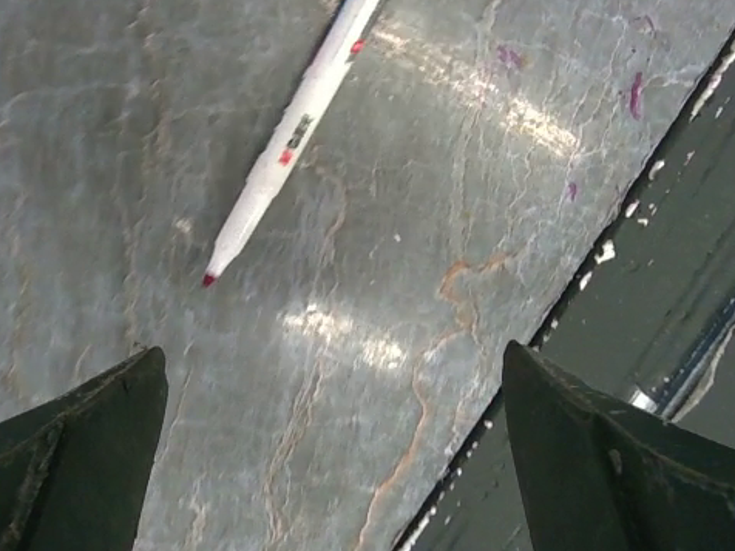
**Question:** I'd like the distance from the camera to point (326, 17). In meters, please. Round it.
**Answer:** 0.17 m

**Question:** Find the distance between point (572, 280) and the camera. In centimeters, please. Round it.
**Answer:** 22 cm

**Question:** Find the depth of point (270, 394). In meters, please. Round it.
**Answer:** 0.20 m

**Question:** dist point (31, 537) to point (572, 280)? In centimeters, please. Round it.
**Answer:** 18 cm

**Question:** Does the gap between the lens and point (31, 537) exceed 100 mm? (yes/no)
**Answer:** no

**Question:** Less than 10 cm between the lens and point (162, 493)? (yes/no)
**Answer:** no

